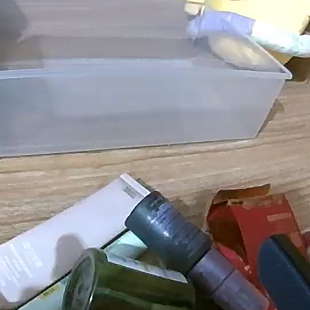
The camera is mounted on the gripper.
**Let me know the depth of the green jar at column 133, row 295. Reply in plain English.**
The depth of the green jar at column 133, row 295 is 5.7 inches.

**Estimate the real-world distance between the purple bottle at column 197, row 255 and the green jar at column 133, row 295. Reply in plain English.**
The segment joining the purple bottle at column 197, row 255 and the green jar at column 133, row 295 has a length of 1.8 inches.

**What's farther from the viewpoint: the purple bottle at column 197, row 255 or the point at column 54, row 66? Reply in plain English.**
Checking the purple bottle at column 197, row 255 against the point at column 54, row 66, the farther from the camera turns out to be the point at column 54, row 66.

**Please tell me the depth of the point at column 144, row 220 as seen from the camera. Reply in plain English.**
From where the picture was taken, the point at column 144, row 220 is about 7.2 inches away.

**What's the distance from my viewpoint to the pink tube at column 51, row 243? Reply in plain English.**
Looking through the camera, the pink tube at column 51, row 243 is about 7.2 inches away.

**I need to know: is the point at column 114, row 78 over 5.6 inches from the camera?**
Yes

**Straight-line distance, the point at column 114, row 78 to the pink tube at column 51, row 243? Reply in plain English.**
Going straight from the point at column 114, row 78 to the pink tube at column 51, row 243 covers 4.4 inches.

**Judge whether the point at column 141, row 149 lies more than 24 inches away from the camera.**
No

